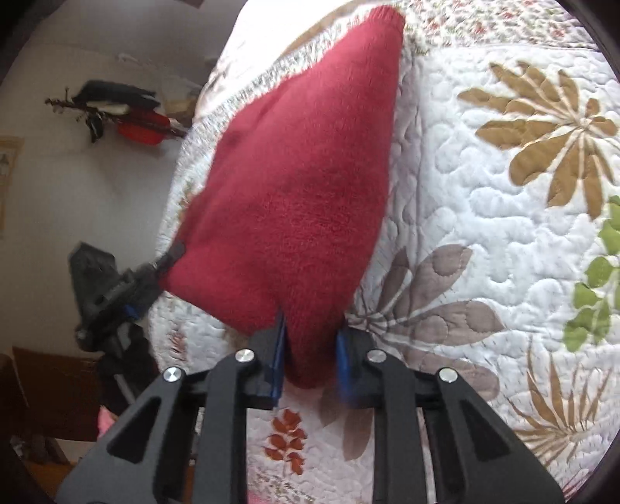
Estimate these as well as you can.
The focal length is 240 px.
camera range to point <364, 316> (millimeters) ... 149
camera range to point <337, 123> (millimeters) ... 114
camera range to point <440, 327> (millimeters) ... 114
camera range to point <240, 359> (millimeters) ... 74
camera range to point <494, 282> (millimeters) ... 100
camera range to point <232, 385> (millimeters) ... 62
